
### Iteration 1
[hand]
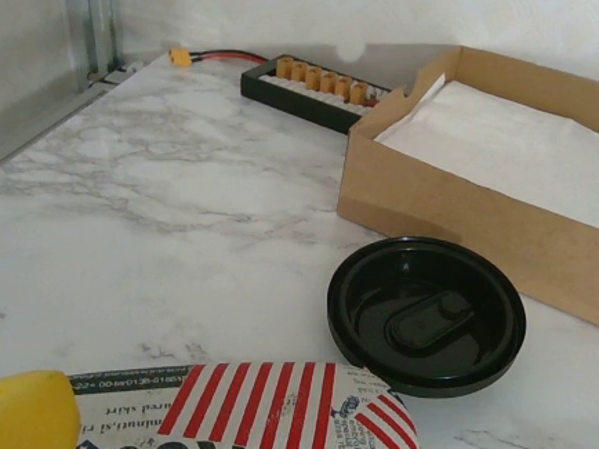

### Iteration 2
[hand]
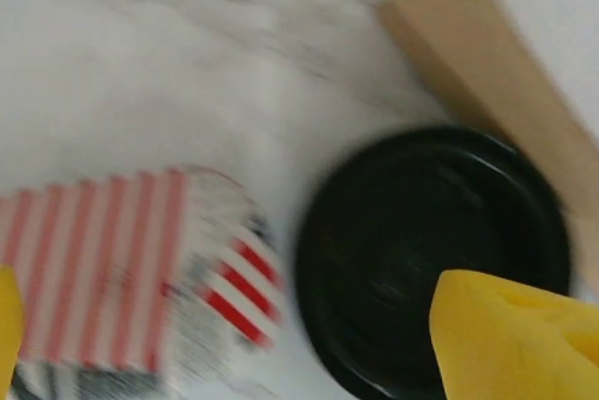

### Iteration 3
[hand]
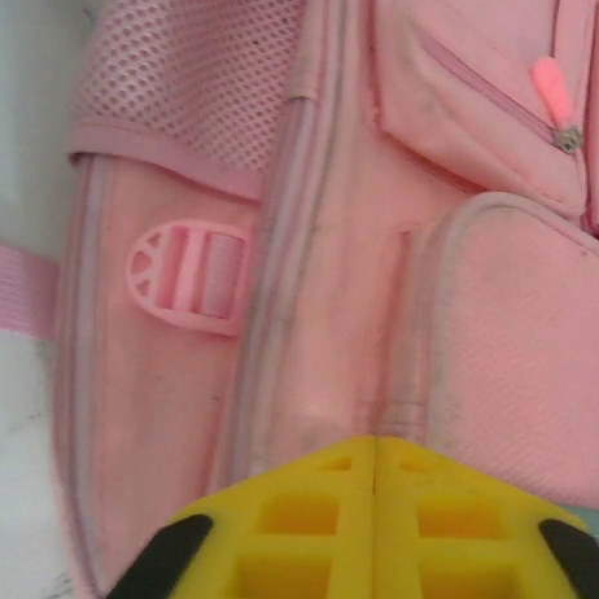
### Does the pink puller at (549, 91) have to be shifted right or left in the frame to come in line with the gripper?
left

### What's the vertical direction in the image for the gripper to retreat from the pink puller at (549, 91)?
down

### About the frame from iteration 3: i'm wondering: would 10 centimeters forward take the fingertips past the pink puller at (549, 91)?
No.

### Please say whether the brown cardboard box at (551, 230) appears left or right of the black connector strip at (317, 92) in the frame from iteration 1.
right

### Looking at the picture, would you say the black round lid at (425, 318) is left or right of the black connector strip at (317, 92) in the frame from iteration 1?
right

